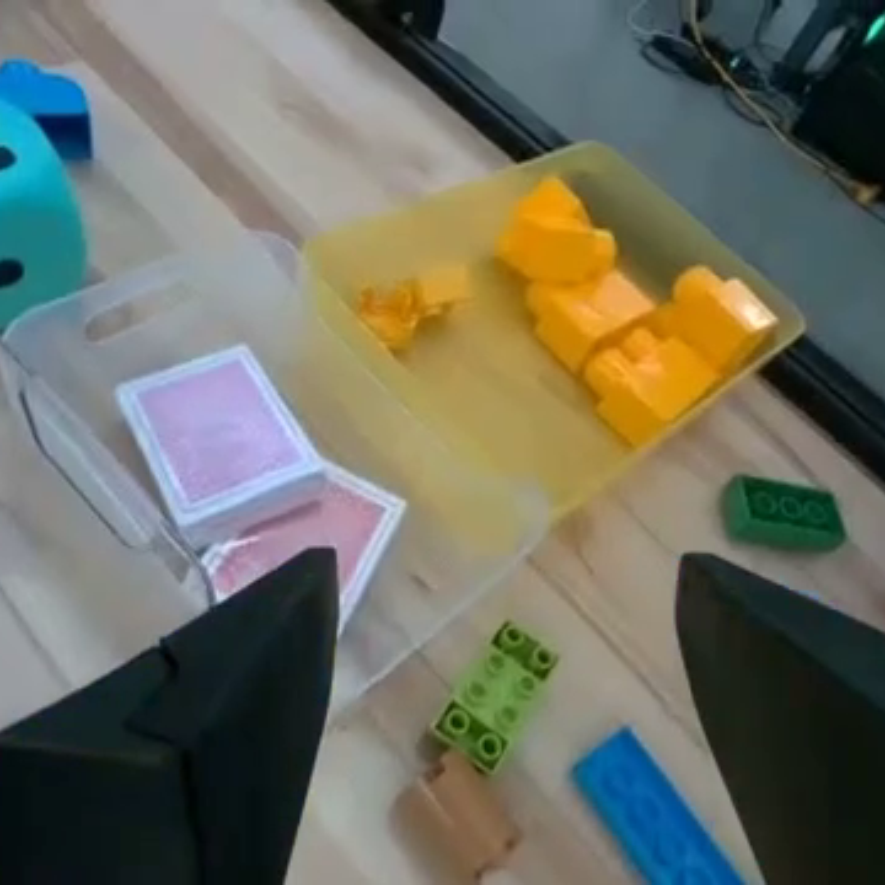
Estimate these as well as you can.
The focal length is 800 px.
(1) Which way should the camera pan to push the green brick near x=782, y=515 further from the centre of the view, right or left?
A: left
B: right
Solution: A
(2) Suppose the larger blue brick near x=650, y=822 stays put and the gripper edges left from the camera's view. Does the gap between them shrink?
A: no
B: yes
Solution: A
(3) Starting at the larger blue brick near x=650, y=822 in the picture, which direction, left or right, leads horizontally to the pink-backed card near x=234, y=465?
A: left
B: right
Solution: A
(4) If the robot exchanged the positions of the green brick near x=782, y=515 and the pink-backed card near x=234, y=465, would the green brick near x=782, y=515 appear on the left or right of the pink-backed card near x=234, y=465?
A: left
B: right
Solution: A
